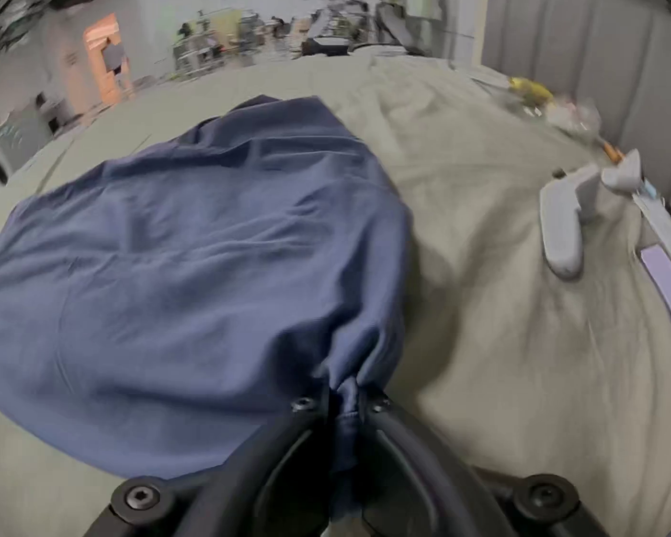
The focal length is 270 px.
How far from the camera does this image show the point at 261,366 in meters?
0.103

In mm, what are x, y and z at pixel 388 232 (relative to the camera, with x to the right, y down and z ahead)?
(27, -19, 139)

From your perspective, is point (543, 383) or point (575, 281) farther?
point (575, 281)

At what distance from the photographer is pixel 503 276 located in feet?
0.470

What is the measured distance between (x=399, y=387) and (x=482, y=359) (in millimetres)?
44

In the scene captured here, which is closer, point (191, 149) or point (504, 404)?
point (504, 404)

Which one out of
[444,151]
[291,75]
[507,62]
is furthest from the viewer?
[507,62]

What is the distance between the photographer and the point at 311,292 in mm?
126

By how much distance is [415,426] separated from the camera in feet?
0.235

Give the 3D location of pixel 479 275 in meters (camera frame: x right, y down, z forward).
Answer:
(0.084, 0.004, 0.144)

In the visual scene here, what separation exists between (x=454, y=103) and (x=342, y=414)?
1.433ft

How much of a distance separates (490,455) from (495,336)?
6.0 centimetres

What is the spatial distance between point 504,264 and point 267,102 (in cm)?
28.8

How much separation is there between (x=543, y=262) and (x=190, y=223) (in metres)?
0.246

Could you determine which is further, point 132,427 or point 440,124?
point 440,124

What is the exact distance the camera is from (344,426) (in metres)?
0.086

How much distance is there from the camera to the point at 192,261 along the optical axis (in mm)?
141

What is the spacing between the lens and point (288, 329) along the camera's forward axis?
111mm

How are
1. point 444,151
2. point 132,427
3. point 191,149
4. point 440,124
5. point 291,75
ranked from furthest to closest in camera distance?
point 291,75 → point 440,124 → point 444,151 → point 191,149 → point 132,427

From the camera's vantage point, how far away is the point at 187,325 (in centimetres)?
12.2

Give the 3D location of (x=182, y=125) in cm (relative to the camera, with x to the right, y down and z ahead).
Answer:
(-23.0, -21.4, 33.1)

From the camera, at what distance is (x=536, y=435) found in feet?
0.284

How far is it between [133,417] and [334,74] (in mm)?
623
